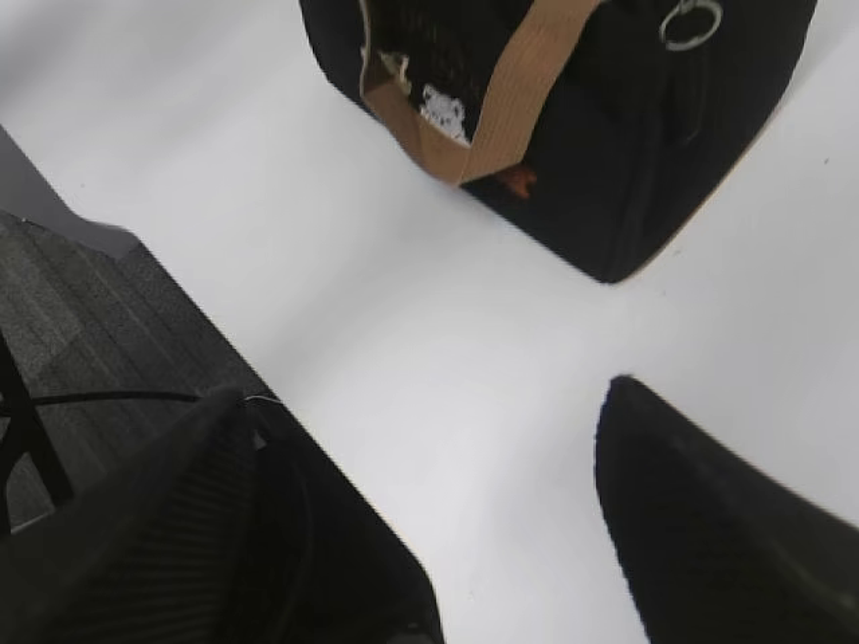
Query: Determine the lateral and vertical displacement of the end effector required to align it with the zipper at (687, 22) in the end effector's frame.
Result: right 107 millimeters; up 64 millimeters
Query: By how much should the gripper move forward to bring its tips level with the zipper at (687, 22)?
Result: 182 millimeters
